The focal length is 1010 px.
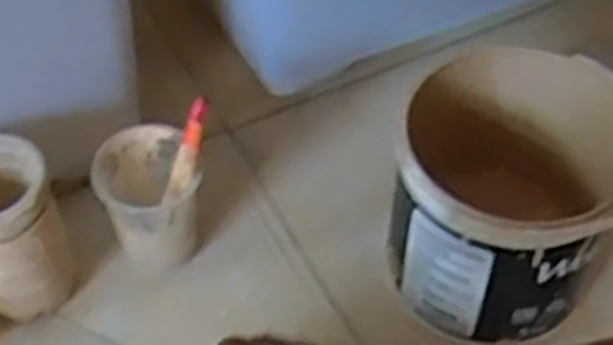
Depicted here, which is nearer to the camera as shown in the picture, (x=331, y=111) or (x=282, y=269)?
(x=282, y=269)

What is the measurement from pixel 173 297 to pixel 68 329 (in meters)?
0.094

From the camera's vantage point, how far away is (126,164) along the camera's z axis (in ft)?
2.880

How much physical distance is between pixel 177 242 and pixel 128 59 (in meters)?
0.162

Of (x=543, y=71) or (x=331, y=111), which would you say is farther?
(x=331, y=111)

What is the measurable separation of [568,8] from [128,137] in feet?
1.586

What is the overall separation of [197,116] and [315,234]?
0.747 feet

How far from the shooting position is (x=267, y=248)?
2.954ft

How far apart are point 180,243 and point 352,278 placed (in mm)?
169

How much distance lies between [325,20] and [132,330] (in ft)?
1.271

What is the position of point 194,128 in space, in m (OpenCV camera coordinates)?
(-0.086, -0.034, 0.774)

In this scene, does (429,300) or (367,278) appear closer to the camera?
(429,300)

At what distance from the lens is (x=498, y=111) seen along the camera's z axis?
2.838ft

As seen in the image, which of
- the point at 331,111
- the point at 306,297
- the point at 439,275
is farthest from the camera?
the point at 331,111

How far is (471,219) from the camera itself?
28.36 inches

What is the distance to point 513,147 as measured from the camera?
0.884 meters

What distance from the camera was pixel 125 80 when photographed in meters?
0.871

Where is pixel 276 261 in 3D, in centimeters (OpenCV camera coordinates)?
(-2.7, 7.9, 89.7)

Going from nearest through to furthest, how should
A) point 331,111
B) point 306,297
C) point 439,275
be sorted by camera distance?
point 439,275 → point 306,297 → point 331,111

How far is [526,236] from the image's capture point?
0.721 metres

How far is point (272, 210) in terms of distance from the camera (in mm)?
944

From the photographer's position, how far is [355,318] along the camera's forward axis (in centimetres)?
88.2

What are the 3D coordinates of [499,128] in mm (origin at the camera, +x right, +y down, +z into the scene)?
(165, -38, 874)
